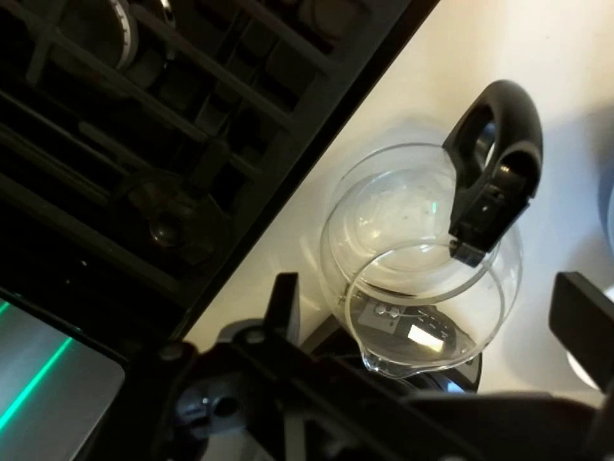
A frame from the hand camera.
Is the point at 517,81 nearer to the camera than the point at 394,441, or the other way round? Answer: the point at 394,441
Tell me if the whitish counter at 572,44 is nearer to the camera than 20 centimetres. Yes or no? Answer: no
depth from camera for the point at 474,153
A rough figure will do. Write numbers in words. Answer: thirty centimetres
